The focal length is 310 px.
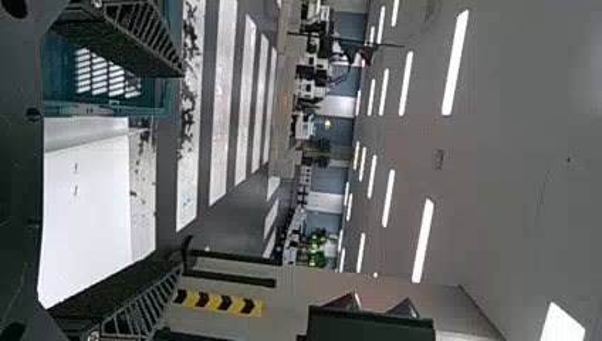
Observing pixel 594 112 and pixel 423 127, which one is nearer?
pixel 594 112

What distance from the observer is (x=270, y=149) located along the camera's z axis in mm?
6661

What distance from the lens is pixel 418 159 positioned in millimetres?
4894

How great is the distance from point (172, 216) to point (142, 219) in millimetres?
430

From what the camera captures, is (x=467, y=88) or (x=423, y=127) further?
(x=423, y=127)

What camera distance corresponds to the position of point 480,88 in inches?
124.25

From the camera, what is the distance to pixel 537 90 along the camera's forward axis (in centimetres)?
230.0

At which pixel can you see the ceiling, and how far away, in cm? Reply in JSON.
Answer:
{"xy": [497, 142], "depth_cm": 273.5}

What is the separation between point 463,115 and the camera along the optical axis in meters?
3.50

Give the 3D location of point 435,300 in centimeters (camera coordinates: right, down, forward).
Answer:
(121.9, 119.8, 278.4)

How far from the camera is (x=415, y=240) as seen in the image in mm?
4580

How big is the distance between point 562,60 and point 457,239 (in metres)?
1.91

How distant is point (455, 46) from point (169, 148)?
3.56 m

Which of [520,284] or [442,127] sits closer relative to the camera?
[520,284]

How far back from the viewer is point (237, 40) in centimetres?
359.8

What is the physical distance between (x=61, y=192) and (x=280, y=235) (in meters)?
9.49

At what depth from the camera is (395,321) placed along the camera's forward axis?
1721mm

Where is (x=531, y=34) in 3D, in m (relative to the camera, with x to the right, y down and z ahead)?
(1.847, -1.077, 2.443)
